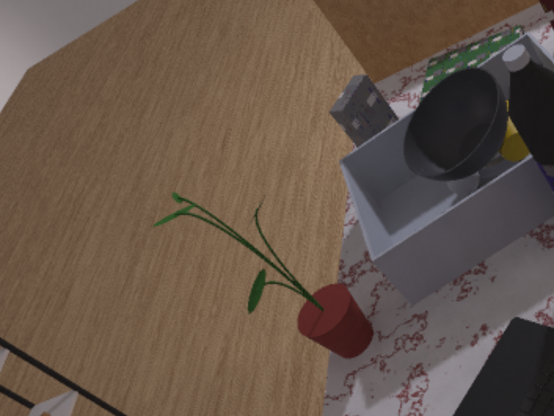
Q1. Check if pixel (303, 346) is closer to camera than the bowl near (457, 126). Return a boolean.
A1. False

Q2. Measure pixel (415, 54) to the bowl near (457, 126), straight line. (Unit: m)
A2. 0.61

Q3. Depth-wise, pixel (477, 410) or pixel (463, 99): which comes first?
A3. pixel (477, 410)

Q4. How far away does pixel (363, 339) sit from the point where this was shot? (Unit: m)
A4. 1.18

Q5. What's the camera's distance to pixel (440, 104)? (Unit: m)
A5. 1.26

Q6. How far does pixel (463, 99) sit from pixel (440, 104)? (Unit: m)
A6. 0.04

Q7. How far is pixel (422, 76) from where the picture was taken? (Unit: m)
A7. 1.64

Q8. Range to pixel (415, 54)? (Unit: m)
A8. 1.82

